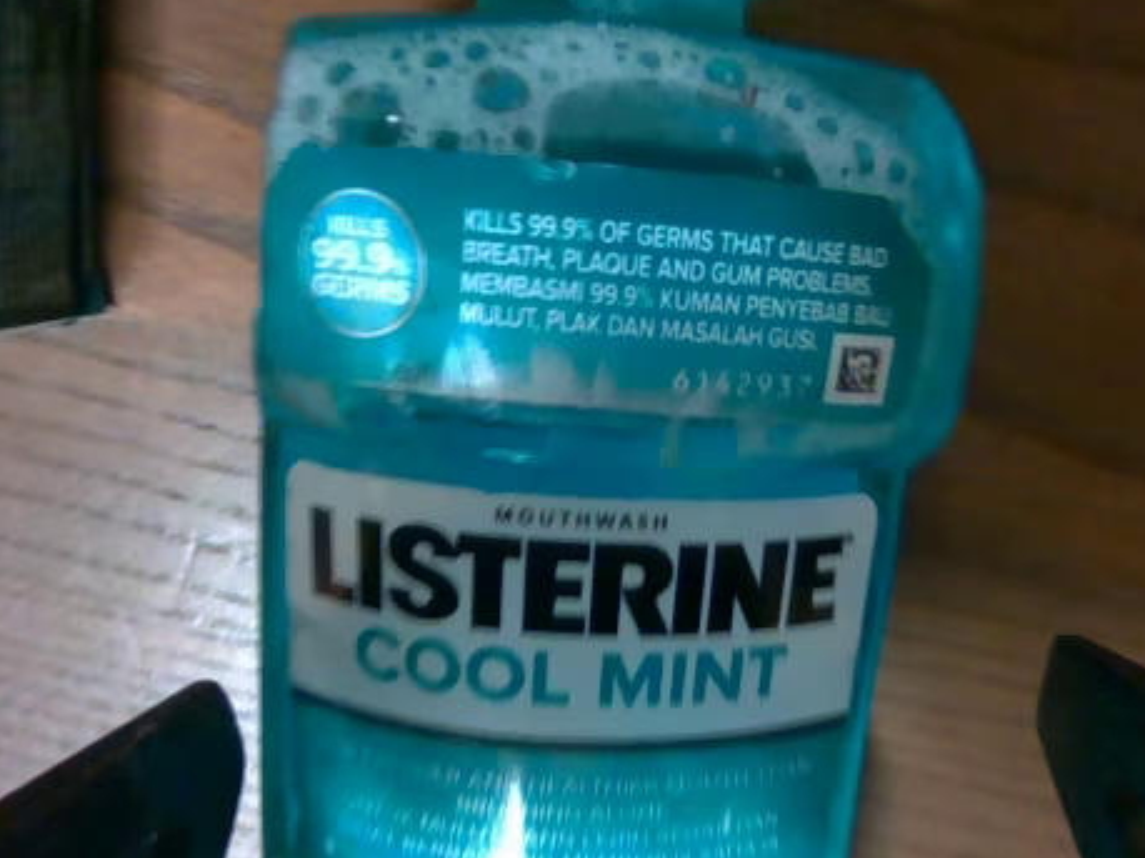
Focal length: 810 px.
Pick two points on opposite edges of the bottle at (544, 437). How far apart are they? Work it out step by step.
Actual size ≈ 6.3 cm
Opposite edges: (266, 437), (943, 437)
Size in the image = 943 − 266 = 677 px
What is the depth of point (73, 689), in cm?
11.5
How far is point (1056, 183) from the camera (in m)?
0.100
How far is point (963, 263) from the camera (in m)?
0.073
